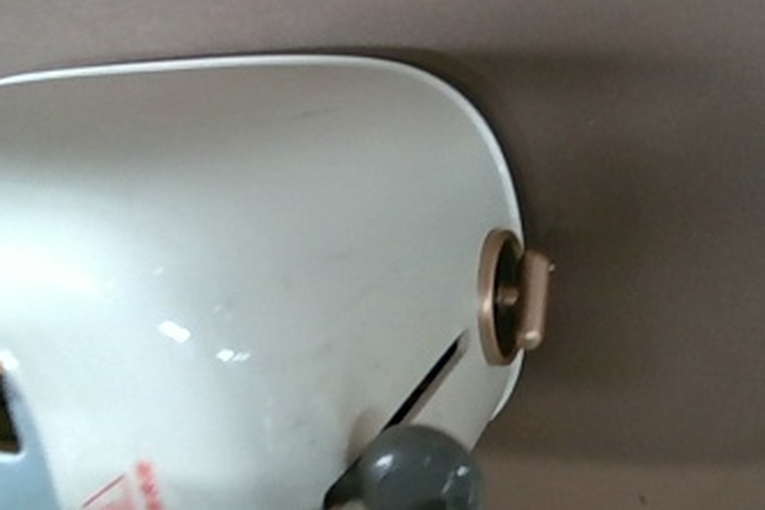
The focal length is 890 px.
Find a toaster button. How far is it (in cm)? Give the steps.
Pixel: (416, 476)
Edges: (357, 463), (478, 489)
Apparent size = √((478 − 357)² + (489 − 463)²) = 124 px
True size ≈ 2.3 cm
Depth = focal length × true size ÷ apparent size = 890 × 2.3 ÷ 124 = 16.5 cm
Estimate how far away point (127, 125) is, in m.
0.191
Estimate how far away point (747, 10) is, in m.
0.252
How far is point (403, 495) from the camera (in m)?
0.158
